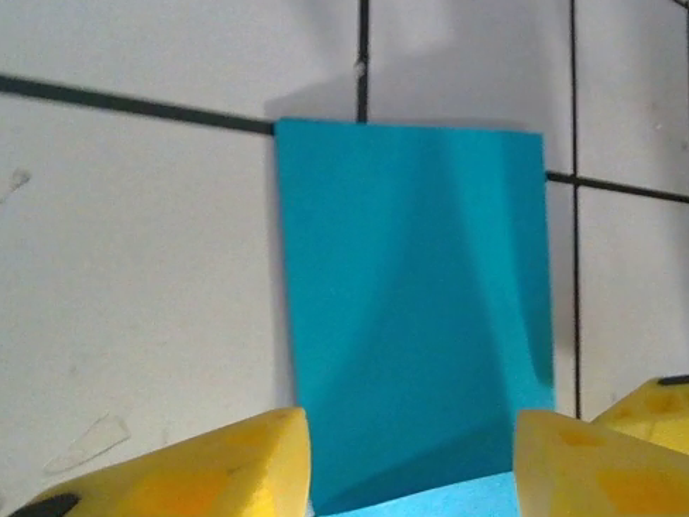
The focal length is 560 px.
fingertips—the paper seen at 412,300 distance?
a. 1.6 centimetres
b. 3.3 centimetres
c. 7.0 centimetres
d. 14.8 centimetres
c.
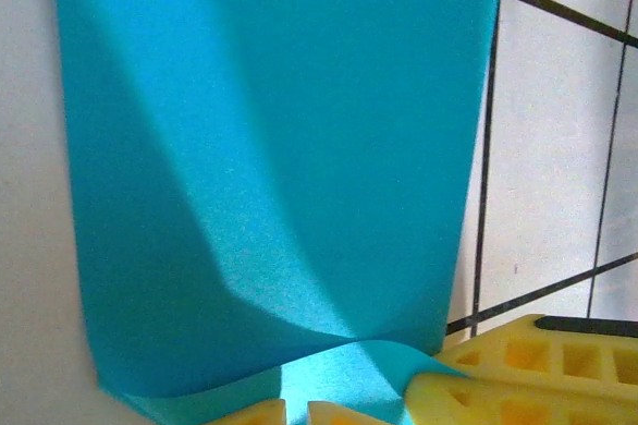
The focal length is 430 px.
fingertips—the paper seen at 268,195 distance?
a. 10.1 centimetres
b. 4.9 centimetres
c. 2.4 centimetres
b.
